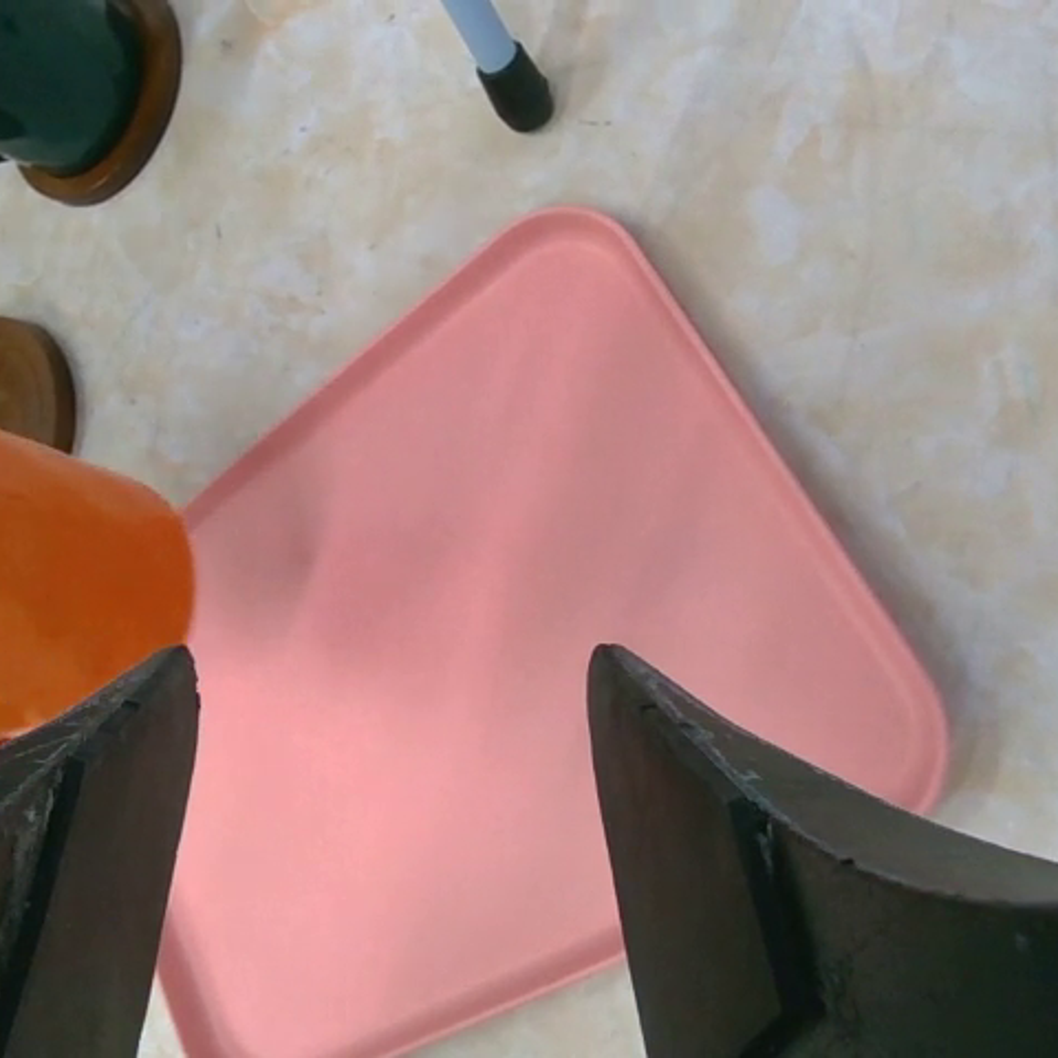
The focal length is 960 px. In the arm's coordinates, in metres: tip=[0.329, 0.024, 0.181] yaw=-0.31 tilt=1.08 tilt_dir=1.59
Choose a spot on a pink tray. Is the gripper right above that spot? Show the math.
Pink tray: pixel (523, 501)
Where the gripper would land: (681, 662)
Error right in the picture ≈ -0.052 m
Error up in the picture ≈ 0.054 m
Picture right, in the arm's axes = (cos(yaw), sin(yaw)) = (cos(-0.31), sin(-0.31)) = (0.952, -0.305)
Picture up, in the arm's axes = (-sin(yaw), cos(yaw)) = (0.305, 0.952)
Move = error right × picture right + error up × picture up = -0.052 × (0.952, -0.305) + 0.054 × (0.305, 0.952) = (-0.033, 0.067) m
Target = tip + move = (0.329, 0.024) + (-0.033, 0.067) = (0.296, 0.091) m
Length of the move = √((-0.033)² + 0.067²) = 0.075 m
Lined up (within 0.02 m)? 0.075 ≥ 0.02, so no
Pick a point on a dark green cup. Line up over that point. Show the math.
Dark green cup: pixel (9, 71)
Where the gripper would land: (681, 662)
Error right in the picture ≈ -0.244 m
Error up in the picture ≈ 0.234 m
Picture right, in the arm's axes = (cos(yaw), sin(yaw)) = (cos(-0.31), sin(-0.31)) = (0.952, -0.305)
Picture up, in the arm's axes = (-sin(yaw), cos(yaw)) = (0.305, 0.952)
Move = error right × picture right + error up × picture up = -0.244 × (0.952, -0.305) + 0.234 × (0.305, 0.952) = (-0.161, 0.297) m
Target = tip + move = (0.329, 0.024) + (-0.161, 0.297) = (0.168, 0.321) m
Length of the move = √((-0.161)² + 0.297²) = 0.338 m
Lined up before moving (within 0.02 m)? 0.338 ≥ 0.02, so no
